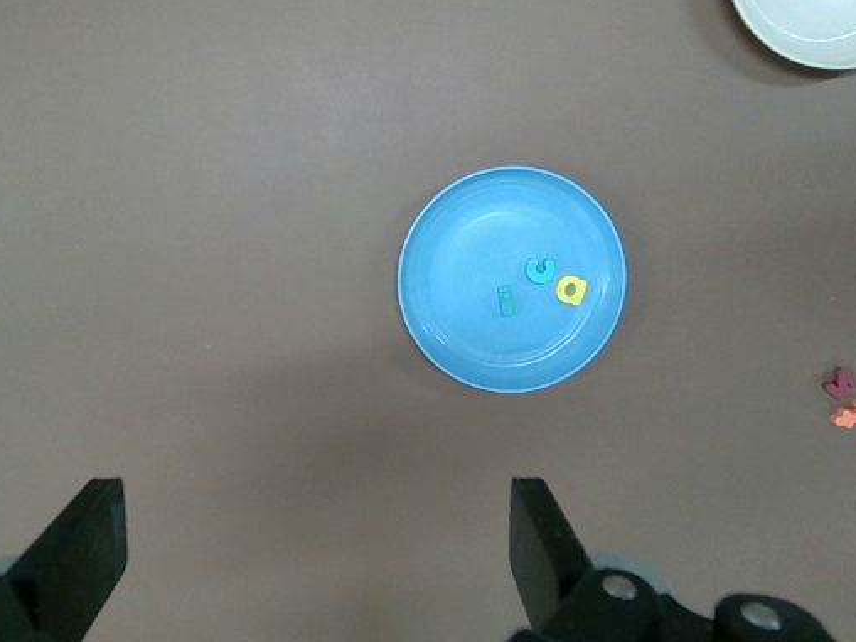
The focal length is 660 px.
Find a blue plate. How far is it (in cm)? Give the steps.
Position in the image: (511, 275)
Edges: (398, 279), (625, 279)
Size in pixels = 625 − 398 = 227 px
True size ≈ 19.7 cm
Depth = focal length × true size ÷ size in pixels = 660 × 19.7 ÷ 227 = 57.3 cm
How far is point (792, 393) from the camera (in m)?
0.589
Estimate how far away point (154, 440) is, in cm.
60.0
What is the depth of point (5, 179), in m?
0.586
